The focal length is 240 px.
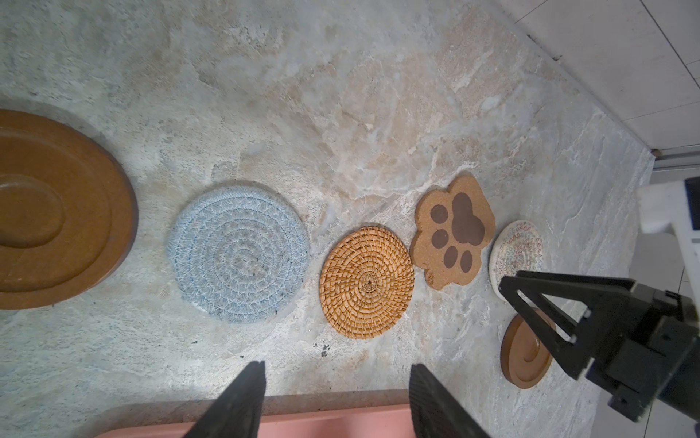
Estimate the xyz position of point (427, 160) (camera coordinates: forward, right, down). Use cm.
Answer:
(26.4, 9.4, -7.0)

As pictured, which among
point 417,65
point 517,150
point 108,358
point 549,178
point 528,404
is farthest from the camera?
point 528,404

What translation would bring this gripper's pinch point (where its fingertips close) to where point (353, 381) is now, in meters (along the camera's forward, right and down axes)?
(0.156, 0.014, 0.095)

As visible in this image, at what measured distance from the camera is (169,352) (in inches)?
7.39

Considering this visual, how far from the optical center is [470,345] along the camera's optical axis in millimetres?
310

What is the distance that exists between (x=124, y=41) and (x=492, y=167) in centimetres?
36.2

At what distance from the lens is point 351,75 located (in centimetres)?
22.4

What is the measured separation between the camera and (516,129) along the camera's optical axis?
1.023 ft

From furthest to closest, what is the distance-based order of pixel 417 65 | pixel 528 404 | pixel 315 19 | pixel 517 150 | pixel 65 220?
pixel 528 404
pixel 517 150
pixel 417 65
pixel 315 19
pixel 65 220

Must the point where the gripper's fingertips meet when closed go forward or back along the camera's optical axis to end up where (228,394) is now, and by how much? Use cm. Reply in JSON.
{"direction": "back", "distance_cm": 2.2}

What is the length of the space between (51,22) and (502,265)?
17.80 inches

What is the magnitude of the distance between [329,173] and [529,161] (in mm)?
286

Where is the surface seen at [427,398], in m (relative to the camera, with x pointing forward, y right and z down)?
(0.078, 0.028, 0.050)

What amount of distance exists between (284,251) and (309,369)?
11.0cm

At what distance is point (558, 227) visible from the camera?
0.361m

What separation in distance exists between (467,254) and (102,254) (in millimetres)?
334

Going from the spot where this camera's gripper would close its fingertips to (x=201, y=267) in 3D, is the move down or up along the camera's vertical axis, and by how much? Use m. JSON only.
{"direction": "up", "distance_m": 0.023}

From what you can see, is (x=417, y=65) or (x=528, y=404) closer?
(x=417, y=65)

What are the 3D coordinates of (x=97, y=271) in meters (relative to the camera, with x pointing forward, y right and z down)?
(0.160, -0.159, 0.025)

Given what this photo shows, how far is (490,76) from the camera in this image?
0.287m

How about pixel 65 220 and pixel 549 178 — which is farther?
pixel 549 178

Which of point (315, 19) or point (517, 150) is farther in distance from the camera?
point (517, 150)

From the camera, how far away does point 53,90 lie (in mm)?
152

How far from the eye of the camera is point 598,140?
38.2 centimetres

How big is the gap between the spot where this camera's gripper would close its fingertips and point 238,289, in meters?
0.132

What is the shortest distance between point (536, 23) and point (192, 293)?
1.581 feet

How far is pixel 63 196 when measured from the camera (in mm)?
152
